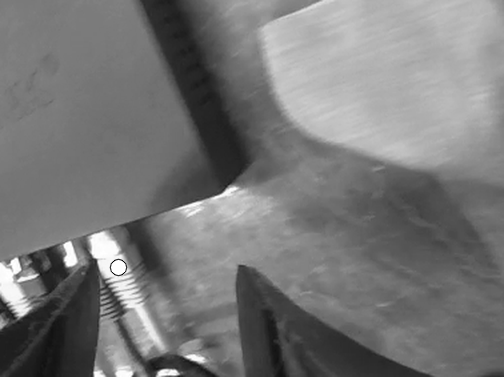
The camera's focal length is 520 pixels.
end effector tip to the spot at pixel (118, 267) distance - 42 mm.
